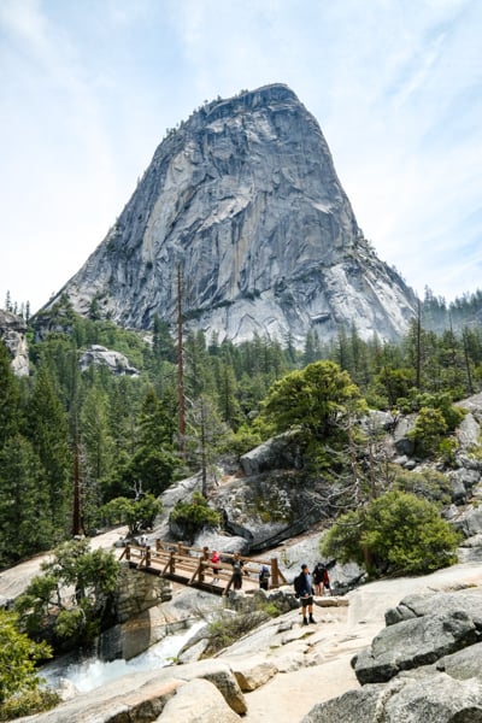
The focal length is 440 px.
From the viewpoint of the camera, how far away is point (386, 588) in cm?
1488

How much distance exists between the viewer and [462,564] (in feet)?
54.1

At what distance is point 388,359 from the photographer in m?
64.2

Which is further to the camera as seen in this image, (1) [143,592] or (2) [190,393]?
(2) [190,393]

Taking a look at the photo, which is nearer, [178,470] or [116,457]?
[178,470]

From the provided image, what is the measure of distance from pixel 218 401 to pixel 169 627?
38.8 meters

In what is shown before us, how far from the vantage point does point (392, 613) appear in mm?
8227

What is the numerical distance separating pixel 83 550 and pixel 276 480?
14.1 metres

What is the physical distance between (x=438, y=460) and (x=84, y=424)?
43.7m

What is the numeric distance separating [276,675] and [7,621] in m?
8.13

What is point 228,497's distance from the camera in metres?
30.6

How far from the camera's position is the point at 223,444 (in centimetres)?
3575

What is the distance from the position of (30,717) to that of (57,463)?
3469 cm

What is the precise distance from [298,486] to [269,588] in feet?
47.3

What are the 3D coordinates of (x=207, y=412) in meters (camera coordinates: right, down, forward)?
(-2.55, 3.94, 34.12)

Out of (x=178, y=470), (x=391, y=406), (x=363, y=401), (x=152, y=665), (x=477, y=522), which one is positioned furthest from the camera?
(x=391, y=406)

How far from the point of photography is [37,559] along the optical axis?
3192 cm

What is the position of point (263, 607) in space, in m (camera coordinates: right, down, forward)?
(0.74, 8.22, 14.80)

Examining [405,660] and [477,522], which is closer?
[405,660]

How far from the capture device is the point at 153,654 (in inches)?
726

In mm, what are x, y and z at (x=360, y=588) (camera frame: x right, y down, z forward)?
(4274, 8097, 15820)

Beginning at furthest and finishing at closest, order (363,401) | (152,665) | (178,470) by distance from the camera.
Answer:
(178,470), (363,401), (152,665)

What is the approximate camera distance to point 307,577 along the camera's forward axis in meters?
13.1
